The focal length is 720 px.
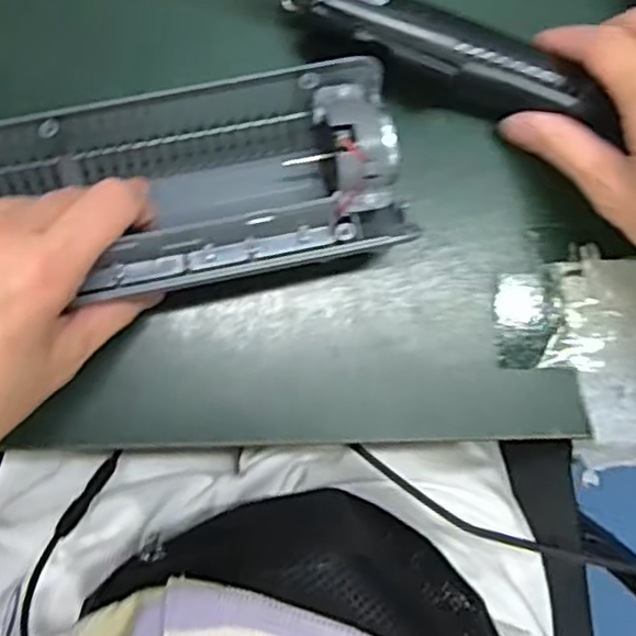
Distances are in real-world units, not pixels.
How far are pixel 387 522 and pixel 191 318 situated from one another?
0.227 m

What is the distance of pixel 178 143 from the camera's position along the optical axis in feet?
1.084

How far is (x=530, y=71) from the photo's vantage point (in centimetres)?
33.6

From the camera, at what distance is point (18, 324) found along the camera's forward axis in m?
0.249

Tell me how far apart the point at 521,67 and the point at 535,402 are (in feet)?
0.514

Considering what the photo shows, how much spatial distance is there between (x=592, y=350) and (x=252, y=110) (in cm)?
19.6

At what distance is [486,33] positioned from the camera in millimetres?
336

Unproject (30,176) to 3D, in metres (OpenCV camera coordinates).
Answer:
(-0.138, -0.067, 0.323)

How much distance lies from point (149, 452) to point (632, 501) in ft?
1.200

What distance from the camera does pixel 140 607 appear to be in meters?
0.379

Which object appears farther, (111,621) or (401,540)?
(401,540)

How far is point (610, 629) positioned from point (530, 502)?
10.0cm

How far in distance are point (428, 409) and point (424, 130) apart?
13.9cm

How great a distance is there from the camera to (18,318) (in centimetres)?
24.8

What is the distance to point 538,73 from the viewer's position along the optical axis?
33.6 centimetres

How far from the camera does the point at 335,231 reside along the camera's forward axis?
30.3cm

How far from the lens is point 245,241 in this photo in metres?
0.296

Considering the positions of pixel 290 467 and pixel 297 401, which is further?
pixel 290 467

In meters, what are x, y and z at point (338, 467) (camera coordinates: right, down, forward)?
(0.010, 0.094, 0.527)

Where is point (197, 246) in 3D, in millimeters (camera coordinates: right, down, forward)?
(-50, -31, 291)
